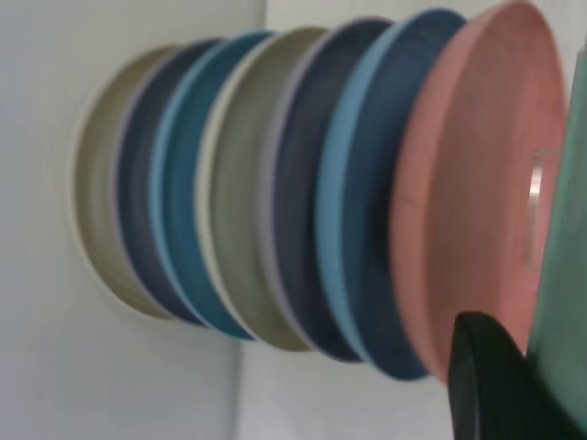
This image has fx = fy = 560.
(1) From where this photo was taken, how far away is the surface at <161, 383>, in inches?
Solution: Approximately 21.9 inches.
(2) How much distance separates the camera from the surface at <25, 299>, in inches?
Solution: I'd estimate 18.3 inches.
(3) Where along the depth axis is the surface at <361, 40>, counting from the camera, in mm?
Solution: Maybe 302 millimetres.
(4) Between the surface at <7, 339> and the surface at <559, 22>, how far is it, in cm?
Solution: Somewhere around 47.5 centimetres.
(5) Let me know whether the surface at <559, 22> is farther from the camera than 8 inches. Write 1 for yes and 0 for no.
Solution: 1
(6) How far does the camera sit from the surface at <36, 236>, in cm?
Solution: That's 46.5 centimetres.
